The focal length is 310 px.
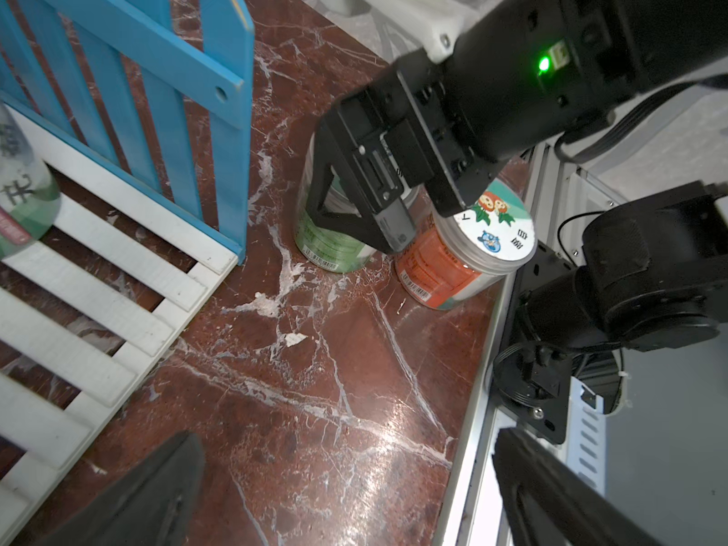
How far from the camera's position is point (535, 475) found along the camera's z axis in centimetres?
7.7

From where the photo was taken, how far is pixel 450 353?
0.910 ft

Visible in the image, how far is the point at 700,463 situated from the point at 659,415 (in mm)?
50

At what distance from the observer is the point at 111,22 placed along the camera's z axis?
0.396ft

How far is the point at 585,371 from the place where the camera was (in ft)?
1.052

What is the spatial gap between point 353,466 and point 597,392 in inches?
10.13

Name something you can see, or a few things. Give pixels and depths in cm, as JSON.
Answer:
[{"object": "seed container", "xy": [328, 241], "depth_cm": 23.0}]

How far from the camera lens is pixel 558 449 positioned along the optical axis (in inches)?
10.58

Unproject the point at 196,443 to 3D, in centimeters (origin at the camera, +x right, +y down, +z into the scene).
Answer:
(-5.1, 4.9, 9.1)

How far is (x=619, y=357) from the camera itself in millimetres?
344

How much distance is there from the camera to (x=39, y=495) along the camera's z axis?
13.9cm

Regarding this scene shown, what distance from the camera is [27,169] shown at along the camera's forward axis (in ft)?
0.519

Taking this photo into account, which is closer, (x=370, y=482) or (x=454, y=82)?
(x=454, y=82)

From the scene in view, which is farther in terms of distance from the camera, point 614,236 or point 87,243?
point 614,236

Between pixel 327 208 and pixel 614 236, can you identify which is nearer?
pixel 327 208

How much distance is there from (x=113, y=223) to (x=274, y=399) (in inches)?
6.57

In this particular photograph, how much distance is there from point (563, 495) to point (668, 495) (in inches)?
13.68

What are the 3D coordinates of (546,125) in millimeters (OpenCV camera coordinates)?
(73, -56, 127)
